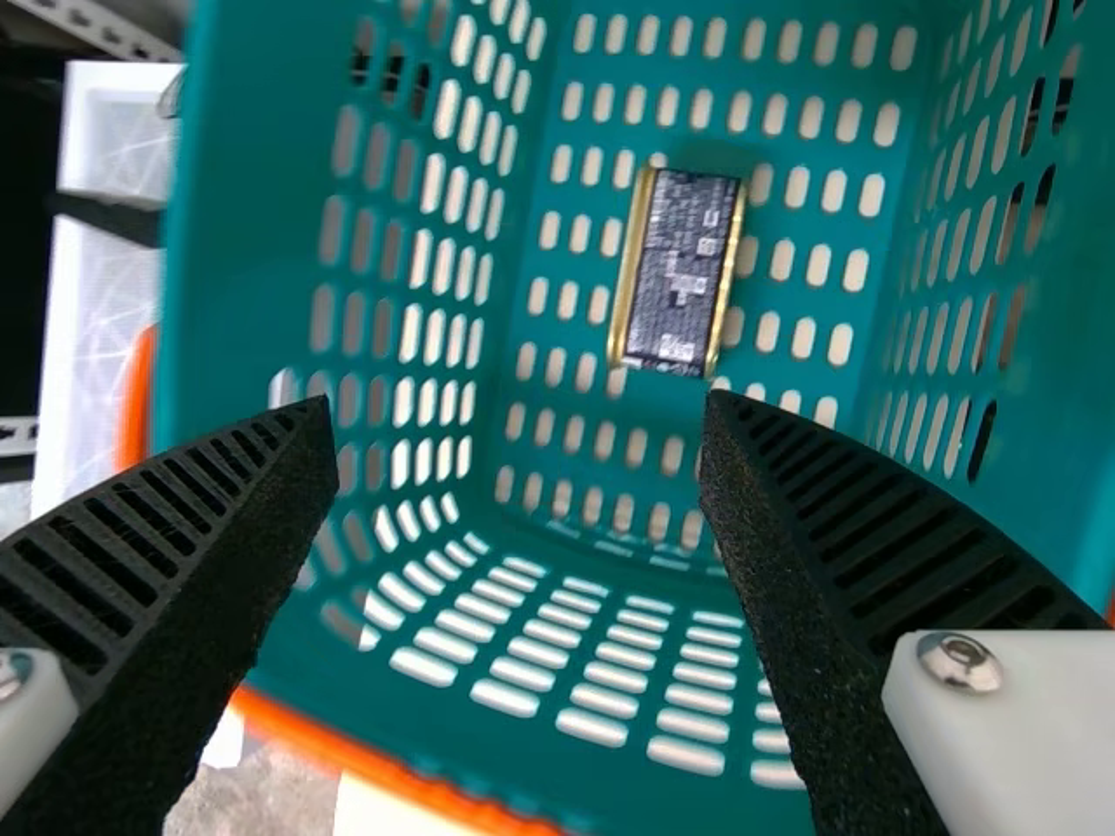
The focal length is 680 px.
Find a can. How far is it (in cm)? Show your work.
Pixel: (683, 272)
Opposite edges: (658, 369), (694, 172)
Size in pixels = √((694 - 658)² + (369 - 172)²) = 200 px
True size ≈ 9.2 cm
Depth = focal length × true size / size in pixels = 680 × 9.2 / 200 = 31.3 cm
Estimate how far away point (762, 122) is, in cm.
35.1
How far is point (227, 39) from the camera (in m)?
0.198
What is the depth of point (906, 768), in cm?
6.5
